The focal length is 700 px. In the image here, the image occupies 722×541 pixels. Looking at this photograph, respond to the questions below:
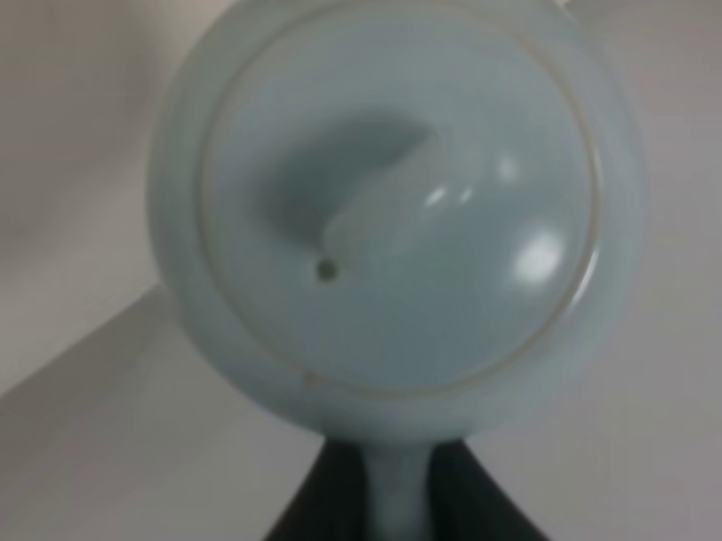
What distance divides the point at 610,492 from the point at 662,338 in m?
0.095

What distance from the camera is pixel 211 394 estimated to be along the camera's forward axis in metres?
0.366

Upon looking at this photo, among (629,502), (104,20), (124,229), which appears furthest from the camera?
(629,502)

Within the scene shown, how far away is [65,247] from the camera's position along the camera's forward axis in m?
0.279

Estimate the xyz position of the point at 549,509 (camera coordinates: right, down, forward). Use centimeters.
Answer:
(10.7, 13.5, 39.8)

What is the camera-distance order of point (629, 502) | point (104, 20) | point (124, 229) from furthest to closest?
1. point (629, 502)
2. point (124, 229)
3. point (104, 20)

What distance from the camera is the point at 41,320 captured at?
307mm

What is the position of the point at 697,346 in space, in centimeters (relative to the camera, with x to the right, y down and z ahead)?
(19.7, 4.5, 41.2)

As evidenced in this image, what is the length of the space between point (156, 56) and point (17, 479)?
0.234m

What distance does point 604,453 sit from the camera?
403 millimetres

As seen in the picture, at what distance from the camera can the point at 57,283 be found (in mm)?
294

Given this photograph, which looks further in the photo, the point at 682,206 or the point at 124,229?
the point at 682,206

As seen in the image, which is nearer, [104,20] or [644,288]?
[104,20]

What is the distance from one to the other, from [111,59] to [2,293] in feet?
0.360

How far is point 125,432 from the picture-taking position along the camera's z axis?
1.175 feet

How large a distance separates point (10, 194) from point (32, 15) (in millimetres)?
69

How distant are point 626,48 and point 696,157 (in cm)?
8.8

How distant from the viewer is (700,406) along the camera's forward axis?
1.325 ft

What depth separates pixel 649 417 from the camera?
1.332 feet

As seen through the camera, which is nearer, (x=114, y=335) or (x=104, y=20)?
(x=104, y=20)

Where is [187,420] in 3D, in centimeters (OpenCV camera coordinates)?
(-8.9, 7.7, 36.2)

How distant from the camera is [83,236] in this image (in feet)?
0.926

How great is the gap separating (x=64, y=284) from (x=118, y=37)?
4.87 inches
